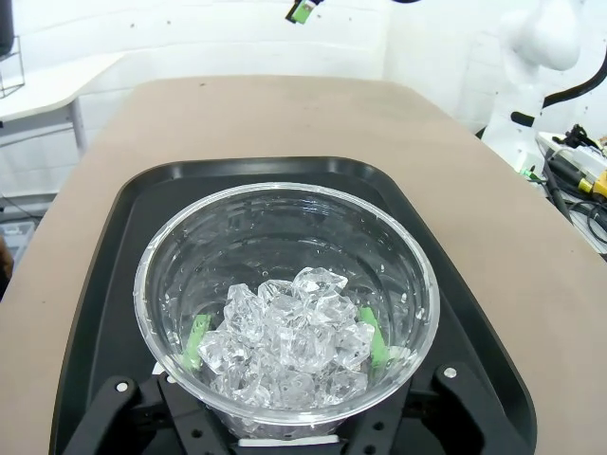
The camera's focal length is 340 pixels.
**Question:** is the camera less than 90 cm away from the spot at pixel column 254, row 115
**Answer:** Yes.

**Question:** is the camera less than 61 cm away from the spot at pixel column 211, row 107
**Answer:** Yes.

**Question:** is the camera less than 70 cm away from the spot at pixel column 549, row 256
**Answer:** Yes.

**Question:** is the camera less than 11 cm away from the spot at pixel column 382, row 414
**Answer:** Yes.

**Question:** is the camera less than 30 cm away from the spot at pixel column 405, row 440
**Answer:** Yes.

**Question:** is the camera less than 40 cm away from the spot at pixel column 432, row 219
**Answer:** Yes.

